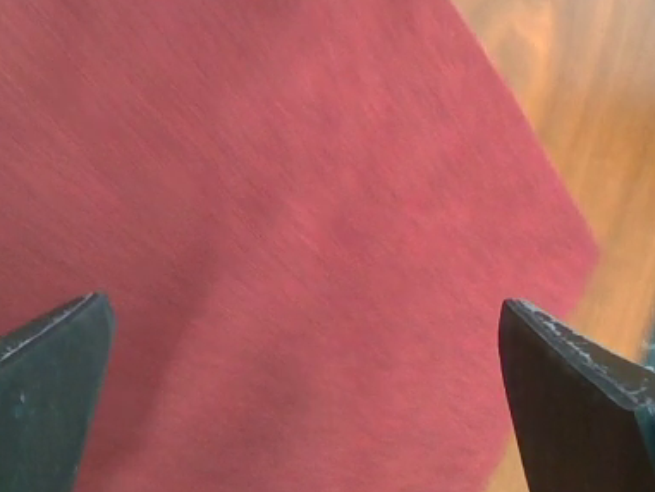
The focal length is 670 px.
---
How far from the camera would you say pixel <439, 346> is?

0.277 m

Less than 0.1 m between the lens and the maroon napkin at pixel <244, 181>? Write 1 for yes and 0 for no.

0

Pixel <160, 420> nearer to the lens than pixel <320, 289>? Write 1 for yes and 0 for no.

1

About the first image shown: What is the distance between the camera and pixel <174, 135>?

0.209 m

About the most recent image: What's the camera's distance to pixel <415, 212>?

0.269 m

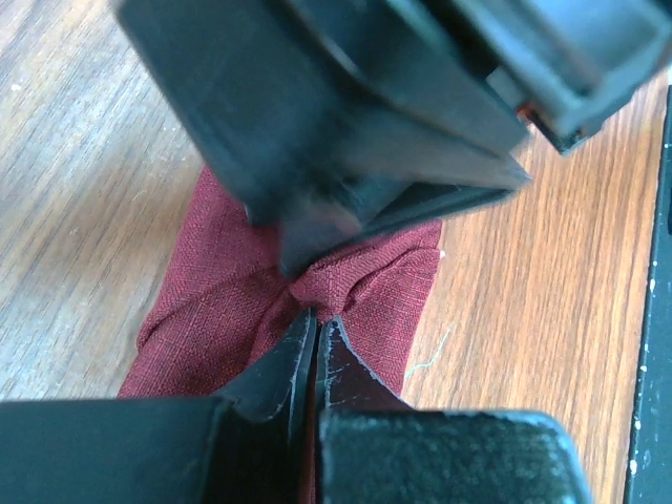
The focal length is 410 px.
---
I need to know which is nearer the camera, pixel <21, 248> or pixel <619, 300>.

pixel <21, 248>

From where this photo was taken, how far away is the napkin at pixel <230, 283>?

0.140 m

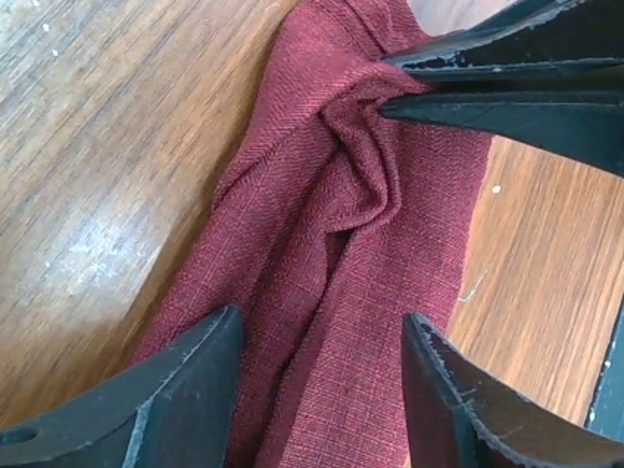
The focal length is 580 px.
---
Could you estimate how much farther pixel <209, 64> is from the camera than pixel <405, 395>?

0.024 m

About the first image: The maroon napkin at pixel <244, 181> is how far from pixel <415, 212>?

0.079 m

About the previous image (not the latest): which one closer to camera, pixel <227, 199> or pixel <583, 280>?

pixel <227, 199>

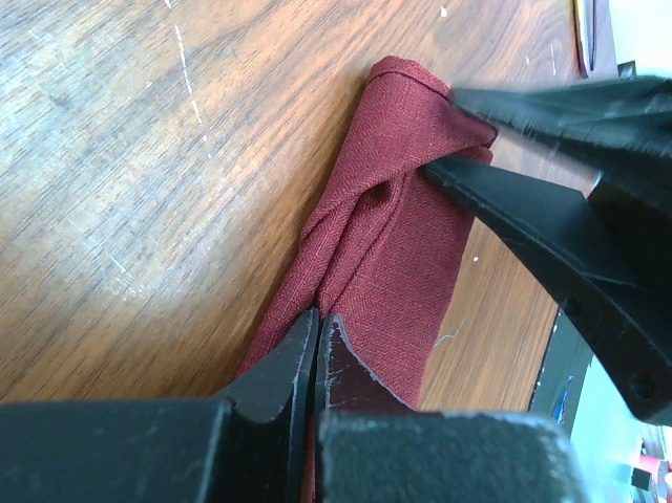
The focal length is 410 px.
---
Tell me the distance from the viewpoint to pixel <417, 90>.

0.167 m

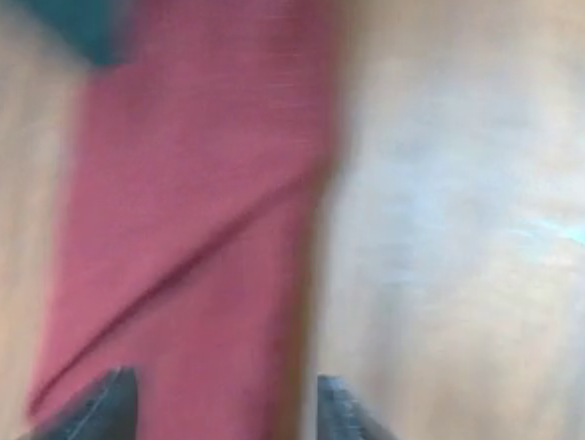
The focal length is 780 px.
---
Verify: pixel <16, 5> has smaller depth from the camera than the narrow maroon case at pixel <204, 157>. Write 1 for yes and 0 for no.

1

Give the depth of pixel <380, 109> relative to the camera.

0.249 m

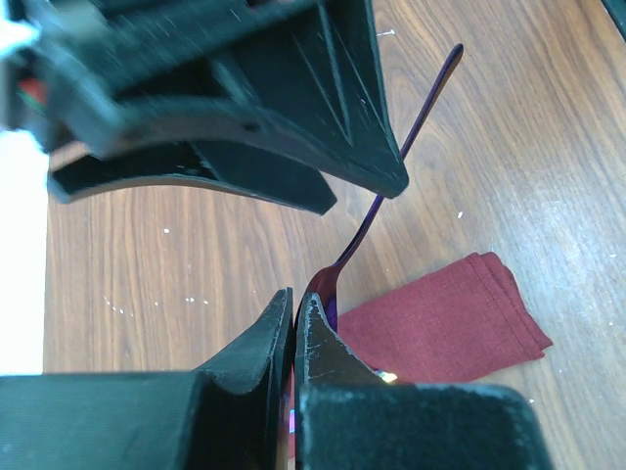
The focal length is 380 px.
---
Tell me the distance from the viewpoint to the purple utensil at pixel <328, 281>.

0.161 m

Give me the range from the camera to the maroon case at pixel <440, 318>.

0.292 m

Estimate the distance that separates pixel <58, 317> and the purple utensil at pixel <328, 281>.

0.493 m

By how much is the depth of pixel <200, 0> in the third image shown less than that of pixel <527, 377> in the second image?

0.061 m

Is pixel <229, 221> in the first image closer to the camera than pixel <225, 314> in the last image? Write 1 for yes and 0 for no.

1

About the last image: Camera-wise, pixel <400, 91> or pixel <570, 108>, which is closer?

pixel <570, 108>

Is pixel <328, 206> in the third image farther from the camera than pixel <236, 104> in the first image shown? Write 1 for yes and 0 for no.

0

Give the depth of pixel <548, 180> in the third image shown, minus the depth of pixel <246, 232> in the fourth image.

0.144 m

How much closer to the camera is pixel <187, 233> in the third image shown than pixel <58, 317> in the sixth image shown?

0.348 m

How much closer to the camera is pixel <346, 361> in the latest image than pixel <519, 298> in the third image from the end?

0.230 m

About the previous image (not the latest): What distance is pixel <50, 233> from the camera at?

0.275 m

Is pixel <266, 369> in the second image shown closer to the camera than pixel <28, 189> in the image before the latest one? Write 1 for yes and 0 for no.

1

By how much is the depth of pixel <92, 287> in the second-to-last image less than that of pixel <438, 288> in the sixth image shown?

0.049 m

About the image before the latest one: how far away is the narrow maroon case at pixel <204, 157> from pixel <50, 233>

0.076 m

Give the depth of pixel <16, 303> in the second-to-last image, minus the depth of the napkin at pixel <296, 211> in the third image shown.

0.111 m

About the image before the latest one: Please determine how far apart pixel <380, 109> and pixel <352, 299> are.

0.060 m

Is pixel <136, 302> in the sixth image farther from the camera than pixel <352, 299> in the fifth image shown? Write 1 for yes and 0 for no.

1

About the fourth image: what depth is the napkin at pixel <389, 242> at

0.170 m

